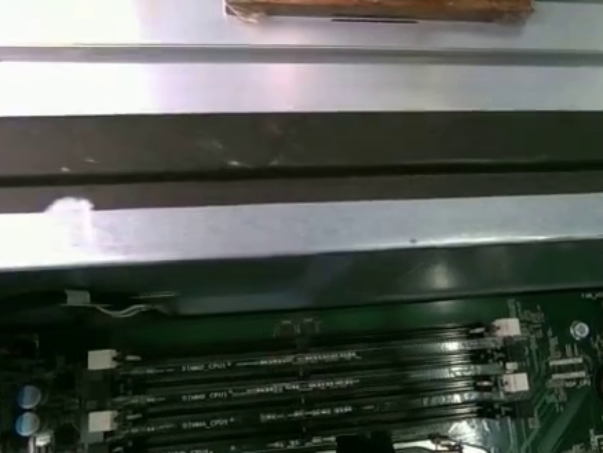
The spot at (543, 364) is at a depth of 21.7 cm.
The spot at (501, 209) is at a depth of 7.1 cm.
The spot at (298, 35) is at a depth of 27.1 cm.
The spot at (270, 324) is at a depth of 21.0 cm.
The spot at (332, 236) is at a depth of 6.8 cm.
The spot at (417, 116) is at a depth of 7.2 cm.
